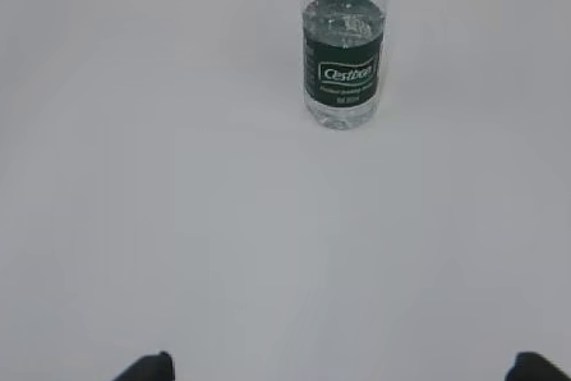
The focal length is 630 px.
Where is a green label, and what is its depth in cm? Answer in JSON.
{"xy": [340, 74], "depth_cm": 44.7}
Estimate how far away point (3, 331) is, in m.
0.387
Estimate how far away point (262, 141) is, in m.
0.483
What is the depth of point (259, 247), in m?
0.426
